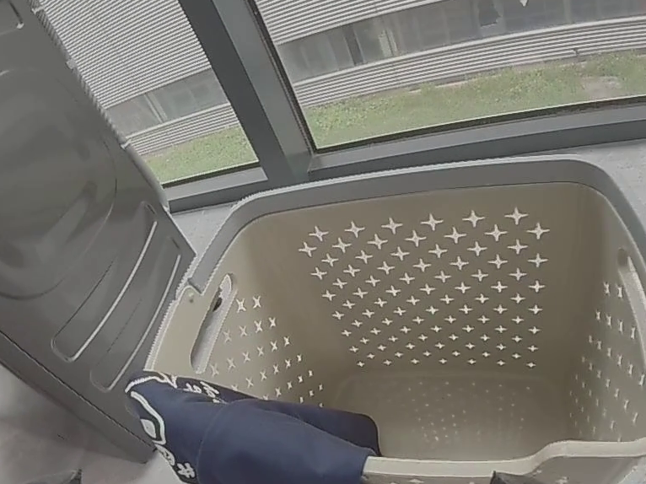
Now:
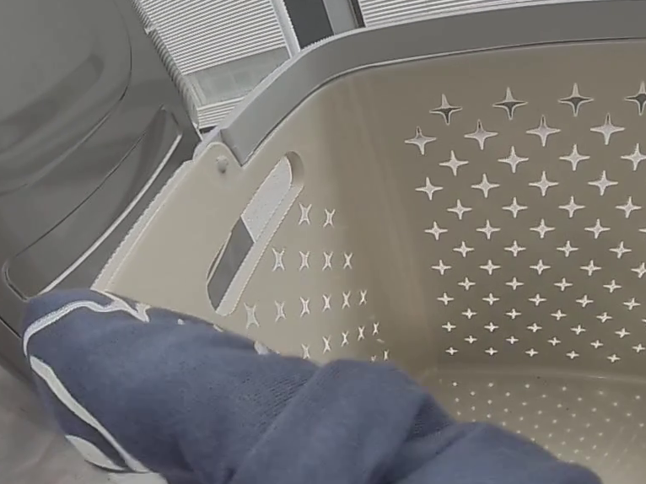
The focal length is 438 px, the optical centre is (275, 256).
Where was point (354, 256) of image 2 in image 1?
[277, 319]
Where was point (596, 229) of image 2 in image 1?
[427, 289]
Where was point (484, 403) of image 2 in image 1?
[395, 396]
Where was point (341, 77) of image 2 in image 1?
[254, 219]
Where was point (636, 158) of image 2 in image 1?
[438, 251]
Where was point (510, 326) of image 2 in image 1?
[394, 346]
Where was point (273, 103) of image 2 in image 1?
[215, 249]
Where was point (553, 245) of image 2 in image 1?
[404, 299]
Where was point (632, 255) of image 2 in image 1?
[457, 301]
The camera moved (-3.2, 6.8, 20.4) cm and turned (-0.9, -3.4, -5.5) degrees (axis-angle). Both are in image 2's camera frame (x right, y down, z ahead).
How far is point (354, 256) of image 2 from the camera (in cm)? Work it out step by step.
Same point in image 1: (277, 319)
Lens distortion: small
Without the rotation = (277, 319) rotated by (0.9, 3.4, 5.5) degrees = (297, 313)
Shift in x = 297 - 354 = -57 px
Pixels from centre = 297 - 275 = 22 px
Depth = (focal length * move right - pixels from centre * move ahead) / shift = (438 * (-3.2) - 22 * 20.4) / (-57) = (-1401.6 - 448.8) / (-57) = -1850.4 / (-57) = 32.5 cm
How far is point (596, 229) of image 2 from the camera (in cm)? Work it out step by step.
Same point in image 1: (427, 289)
Lens distortion: too large to triangulate
Depth by eye ~ 26.9 cm
